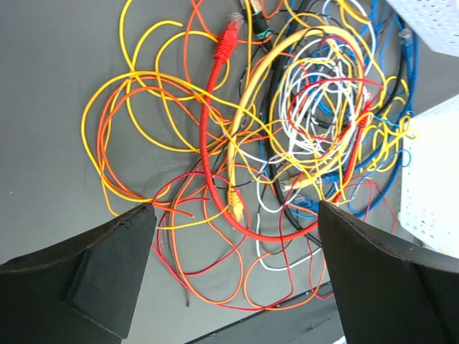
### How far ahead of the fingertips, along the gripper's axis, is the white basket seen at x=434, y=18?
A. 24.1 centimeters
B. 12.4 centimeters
A

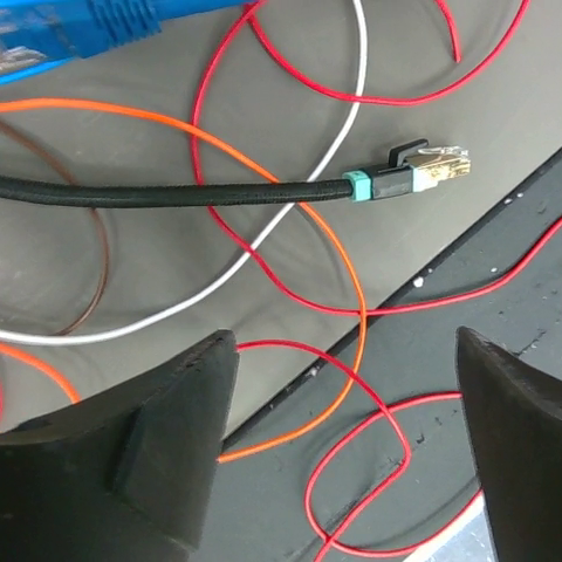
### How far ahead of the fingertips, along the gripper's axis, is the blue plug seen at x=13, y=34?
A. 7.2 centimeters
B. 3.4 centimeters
B

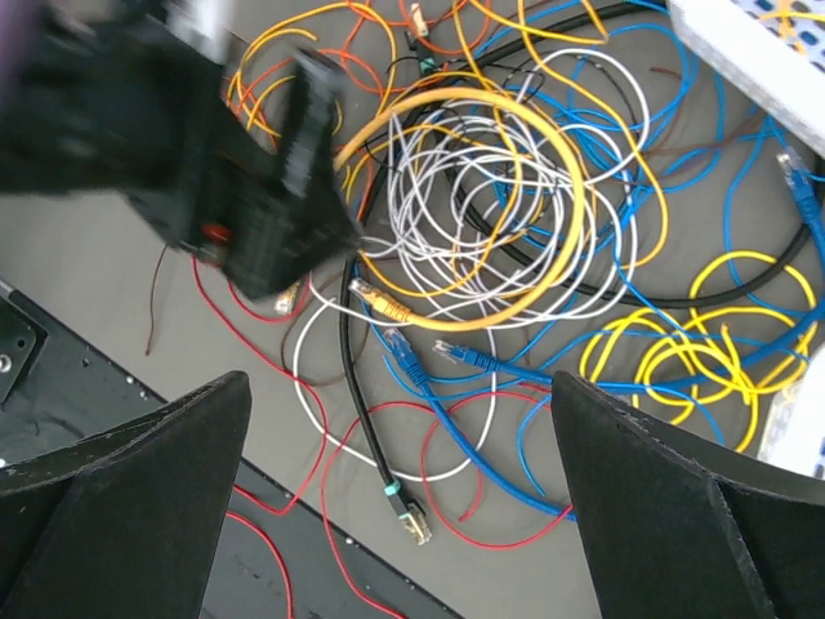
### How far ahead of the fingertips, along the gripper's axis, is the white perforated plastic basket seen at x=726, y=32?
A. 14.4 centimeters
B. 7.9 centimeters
A

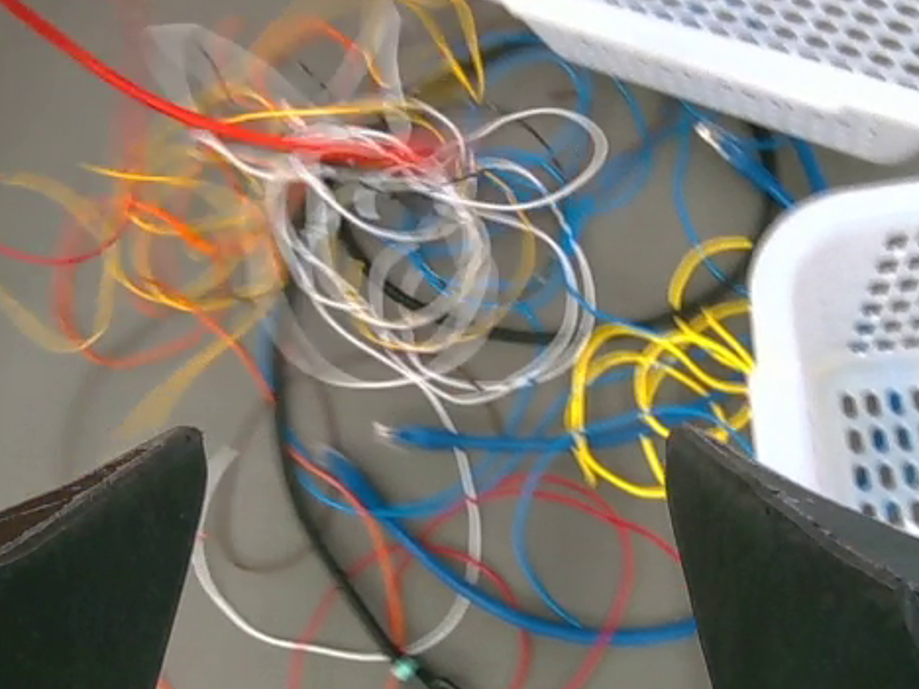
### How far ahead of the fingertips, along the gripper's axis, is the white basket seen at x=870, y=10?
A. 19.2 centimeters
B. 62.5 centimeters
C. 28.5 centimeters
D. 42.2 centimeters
C

